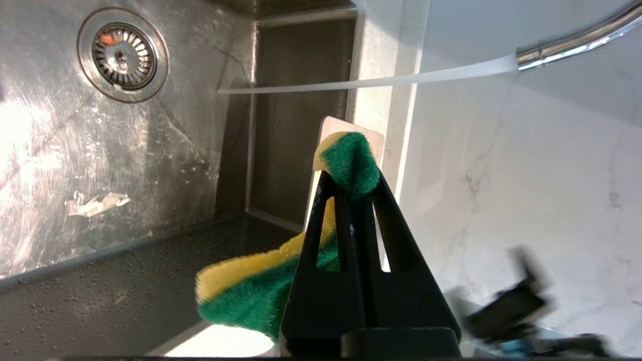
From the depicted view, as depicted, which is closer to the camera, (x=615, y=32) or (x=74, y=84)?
(x=615, y=32)

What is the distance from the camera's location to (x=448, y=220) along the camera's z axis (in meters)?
0.670

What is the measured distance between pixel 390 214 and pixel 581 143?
0.600 meters

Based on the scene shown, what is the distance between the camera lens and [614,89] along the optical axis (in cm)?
51.0

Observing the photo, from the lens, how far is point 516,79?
57.0 centimetres

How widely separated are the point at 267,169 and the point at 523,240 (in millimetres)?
501

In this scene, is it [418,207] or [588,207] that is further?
[418,207]

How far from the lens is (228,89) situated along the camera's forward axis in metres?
0.548

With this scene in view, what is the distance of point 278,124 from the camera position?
2.029 feet

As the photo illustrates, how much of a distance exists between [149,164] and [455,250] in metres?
0.587

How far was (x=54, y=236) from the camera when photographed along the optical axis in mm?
397

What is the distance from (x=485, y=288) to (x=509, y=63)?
502 millimetres

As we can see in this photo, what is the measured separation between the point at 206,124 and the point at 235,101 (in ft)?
0.249

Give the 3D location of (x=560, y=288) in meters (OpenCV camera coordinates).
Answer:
(0.429, 0.186, 0.587)

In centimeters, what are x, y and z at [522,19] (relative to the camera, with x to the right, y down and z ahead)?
(34.0, -28.1, 55.5)

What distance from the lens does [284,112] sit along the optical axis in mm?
608

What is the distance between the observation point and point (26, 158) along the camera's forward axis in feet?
1.201

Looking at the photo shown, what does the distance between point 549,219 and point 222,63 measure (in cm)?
64.1

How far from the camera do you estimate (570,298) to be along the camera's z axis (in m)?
0.581

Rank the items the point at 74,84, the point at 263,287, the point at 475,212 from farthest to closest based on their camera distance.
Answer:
the point at 475,212, the point at 74,84, the point at 263,287

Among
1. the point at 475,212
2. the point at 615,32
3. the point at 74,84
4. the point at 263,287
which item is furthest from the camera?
the point at 475,212

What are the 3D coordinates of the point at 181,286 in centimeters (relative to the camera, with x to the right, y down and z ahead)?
(-17.6, 12.7, 40.9)
